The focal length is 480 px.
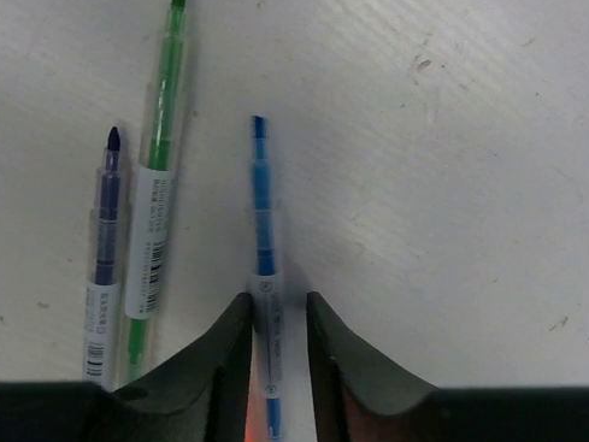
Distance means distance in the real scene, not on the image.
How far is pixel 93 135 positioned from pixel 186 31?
1.46 inches

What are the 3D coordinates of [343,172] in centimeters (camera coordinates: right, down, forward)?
(1.4, -1.3, 13.3)

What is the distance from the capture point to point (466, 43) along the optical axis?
0.395ft

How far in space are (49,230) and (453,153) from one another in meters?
0.12

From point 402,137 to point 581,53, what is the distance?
1.93 inches

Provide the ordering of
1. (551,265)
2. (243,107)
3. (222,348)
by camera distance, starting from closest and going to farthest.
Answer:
(222,348) < (243,107) < (551,265)

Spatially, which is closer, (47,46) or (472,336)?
(47,46)

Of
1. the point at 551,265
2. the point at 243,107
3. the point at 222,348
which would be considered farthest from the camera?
the point at 551,265

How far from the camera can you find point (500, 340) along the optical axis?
161 millimetres

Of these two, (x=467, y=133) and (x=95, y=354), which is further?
(x=95, y=354)

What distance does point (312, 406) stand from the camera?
0.17 meters

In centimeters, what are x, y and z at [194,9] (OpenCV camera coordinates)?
(-2.4, -5.1, 11.4)

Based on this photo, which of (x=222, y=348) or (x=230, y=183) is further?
(x=230, y=183)

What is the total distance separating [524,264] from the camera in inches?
5.86

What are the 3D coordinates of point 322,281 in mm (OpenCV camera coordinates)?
(9, 19, 148)

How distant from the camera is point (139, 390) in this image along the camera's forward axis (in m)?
0.07

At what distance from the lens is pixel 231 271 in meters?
0.14

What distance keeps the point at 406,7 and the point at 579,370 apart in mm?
140

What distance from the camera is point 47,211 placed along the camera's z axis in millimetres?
134

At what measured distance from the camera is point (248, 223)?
138mm

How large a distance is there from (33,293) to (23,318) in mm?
11

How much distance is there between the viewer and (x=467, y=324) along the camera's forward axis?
158 millimetres

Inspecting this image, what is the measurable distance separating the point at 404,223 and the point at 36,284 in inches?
4.49
